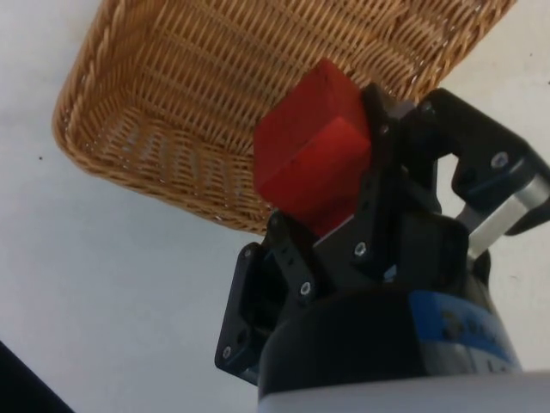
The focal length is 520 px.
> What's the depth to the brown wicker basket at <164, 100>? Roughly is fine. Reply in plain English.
The brown wicker basket at <164, 100> appears at a camera distance of 367 mm.
